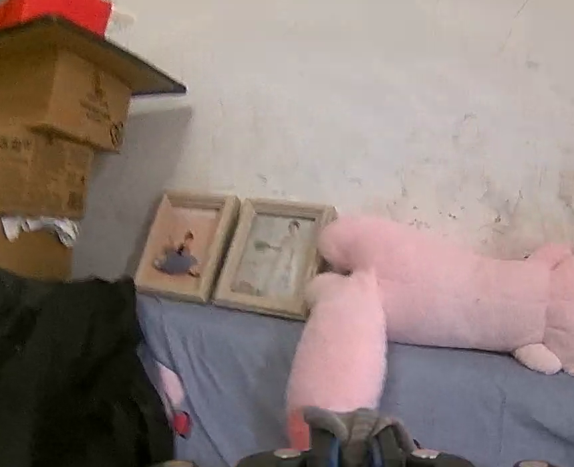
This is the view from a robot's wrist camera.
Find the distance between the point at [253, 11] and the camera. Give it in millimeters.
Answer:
1209
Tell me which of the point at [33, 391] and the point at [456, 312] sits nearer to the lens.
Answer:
point at [33, 391]
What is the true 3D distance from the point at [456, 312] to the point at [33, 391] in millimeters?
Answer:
709
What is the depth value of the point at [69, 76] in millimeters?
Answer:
891
